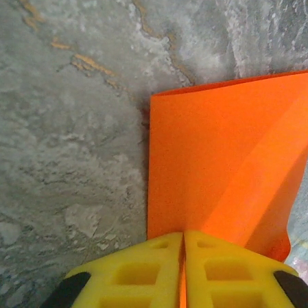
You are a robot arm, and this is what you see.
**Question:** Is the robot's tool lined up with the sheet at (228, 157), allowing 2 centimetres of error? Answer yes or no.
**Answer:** No.

